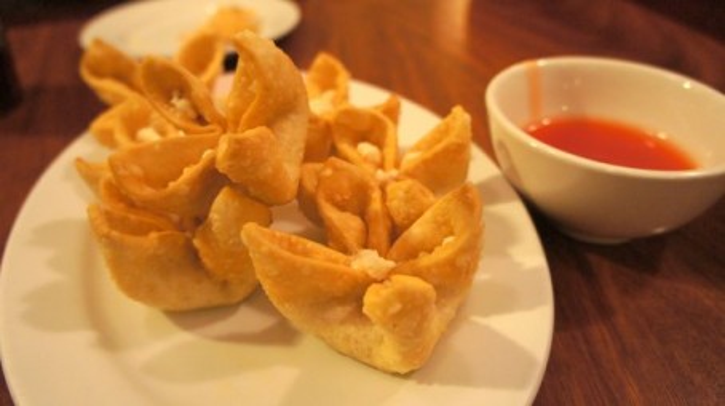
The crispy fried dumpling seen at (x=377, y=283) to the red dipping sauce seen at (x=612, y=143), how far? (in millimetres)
146 millimeters
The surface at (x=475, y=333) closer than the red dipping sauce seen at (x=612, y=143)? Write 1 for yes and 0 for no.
1
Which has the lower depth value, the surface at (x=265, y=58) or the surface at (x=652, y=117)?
the surface at (x=265, y=58)
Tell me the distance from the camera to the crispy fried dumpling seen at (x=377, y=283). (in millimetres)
262 millimeters
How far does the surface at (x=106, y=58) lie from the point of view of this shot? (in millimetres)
384 millimeters
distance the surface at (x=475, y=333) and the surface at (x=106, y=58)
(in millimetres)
211 millimeters
